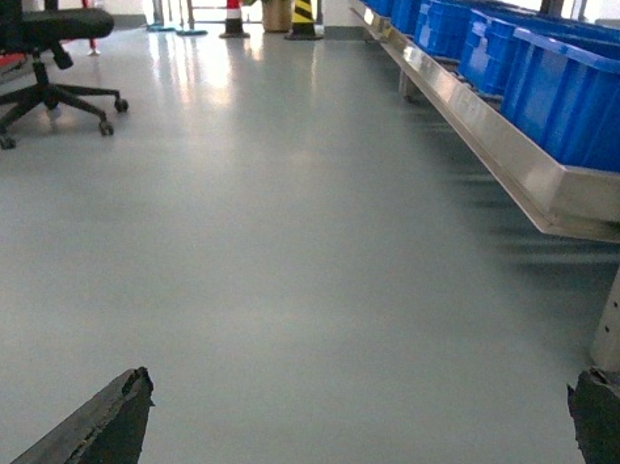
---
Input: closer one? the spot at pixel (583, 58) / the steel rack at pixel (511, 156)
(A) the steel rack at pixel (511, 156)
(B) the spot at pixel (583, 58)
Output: (B) the spot at pixel (583, 58)
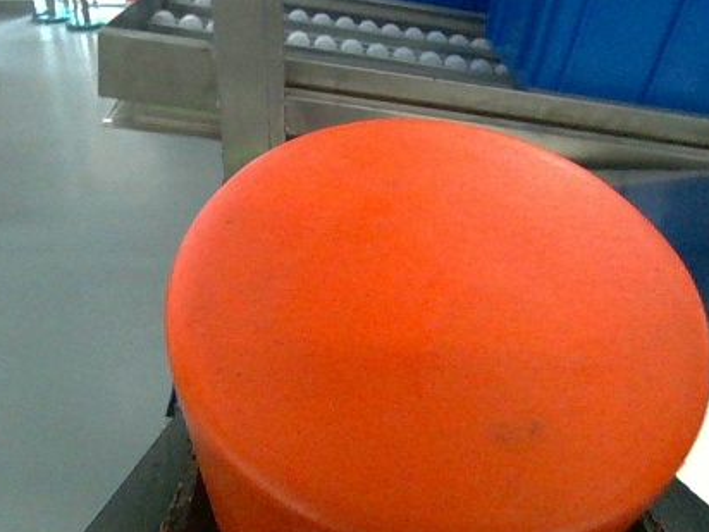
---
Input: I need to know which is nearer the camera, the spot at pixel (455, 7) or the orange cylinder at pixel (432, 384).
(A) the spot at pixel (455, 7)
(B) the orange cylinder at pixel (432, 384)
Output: (B) the orange cylinder at pixel (432, 384)
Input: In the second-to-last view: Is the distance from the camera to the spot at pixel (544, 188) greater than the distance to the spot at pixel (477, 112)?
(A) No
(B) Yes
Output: (A) No
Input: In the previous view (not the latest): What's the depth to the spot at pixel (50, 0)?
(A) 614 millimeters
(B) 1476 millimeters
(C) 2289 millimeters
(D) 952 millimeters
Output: (C) 2289 millimeters
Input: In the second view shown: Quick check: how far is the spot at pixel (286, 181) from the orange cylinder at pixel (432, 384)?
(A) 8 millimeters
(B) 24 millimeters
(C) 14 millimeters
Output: (B) 24 millimeters
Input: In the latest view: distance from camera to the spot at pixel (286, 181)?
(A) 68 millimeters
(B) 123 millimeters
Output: (A) 68 millimeters
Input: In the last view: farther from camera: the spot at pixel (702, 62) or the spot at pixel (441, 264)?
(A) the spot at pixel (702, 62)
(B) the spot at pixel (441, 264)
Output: (A) the spot at pixel (702, 62)
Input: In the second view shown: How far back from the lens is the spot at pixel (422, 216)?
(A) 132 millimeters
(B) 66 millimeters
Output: (B) 66 millimeters
